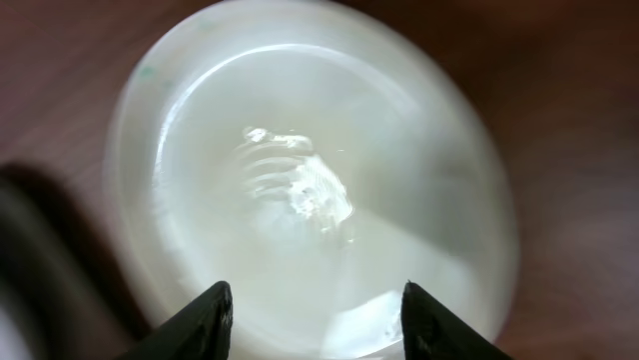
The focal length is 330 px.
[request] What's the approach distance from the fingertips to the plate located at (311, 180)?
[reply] 7.2 centimeters
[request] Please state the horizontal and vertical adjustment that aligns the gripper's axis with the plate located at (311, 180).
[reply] 0.3 centimeters to the left, then 0.5 centimeters up
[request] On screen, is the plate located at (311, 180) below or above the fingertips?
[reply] above
